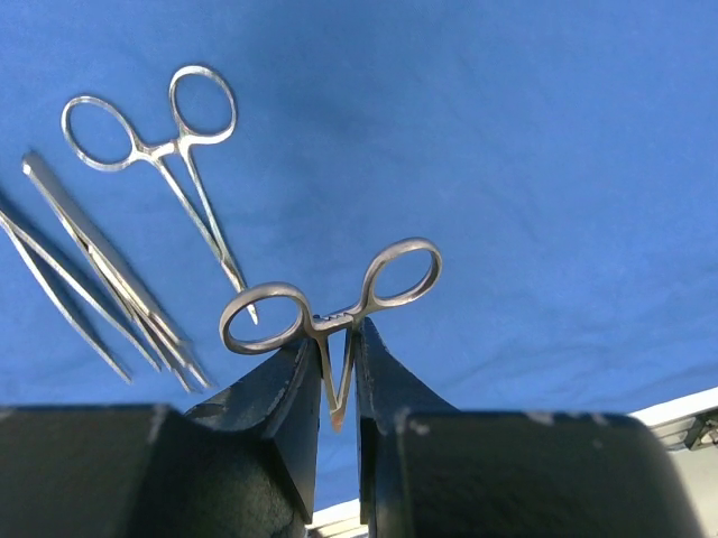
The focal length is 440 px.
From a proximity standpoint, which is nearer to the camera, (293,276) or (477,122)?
(477,122)

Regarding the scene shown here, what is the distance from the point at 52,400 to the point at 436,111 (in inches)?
9.97

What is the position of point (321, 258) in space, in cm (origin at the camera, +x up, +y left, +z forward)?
(0.8, 1.8, 22.1)

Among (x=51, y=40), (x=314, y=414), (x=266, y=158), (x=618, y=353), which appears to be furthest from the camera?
(x=618, y=353)

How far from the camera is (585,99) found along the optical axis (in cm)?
19.4

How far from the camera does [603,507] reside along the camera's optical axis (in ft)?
0.094

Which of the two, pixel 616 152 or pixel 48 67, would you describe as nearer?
pixel 48 67

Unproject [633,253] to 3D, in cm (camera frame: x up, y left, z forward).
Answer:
(1.2, -16.5, 26.1)

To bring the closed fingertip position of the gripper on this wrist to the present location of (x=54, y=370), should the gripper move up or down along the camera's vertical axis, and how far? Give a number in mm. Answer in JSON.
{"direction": "down", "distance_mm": 34}

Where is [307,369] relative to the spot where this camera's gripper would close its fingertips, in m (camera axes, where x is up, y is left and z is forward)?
(-0.005, 0.006, -0.049)

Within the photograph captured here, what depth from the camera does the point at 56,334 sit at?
0.711 ft

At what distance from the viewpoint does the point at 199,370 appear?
251mm

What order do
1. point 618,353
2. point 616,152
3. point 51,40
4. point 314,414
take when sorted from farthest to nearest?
point 618,353 → point 616,152 → point 51,40 → point 314,414

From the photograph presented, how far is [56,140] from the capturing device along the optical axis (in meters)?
0.165

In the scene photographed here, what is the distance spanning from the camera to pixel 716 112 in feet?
0.692

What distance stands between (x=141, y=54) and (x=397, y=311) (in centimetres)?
17.1

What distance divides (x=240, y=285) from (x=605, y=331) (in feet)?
0.815

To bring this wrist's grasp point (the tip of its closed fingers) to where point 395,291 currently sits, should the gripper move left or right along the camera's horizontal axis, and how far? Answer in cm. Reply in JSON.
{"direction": "right", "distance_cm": 2.6}

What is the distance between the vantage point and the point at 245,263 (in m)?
0.215

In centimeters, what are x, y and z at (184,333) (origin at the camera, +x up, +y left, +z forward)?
(-3.1, 9.1, 23.3)

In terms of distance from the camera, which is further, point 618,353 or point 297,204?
point 618,353

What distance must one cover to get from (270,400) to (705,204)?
0.278 m

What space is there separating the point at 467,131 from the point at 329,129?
0.061m

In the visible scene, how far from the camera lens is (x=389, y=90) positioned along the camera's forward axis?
176 mm

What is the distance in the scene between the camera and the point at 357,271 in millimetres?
230

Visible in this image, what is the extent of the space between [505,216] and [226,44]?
5.95 inches

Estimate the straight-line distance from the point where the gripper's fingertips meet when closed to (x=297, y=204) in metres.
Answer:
0.074
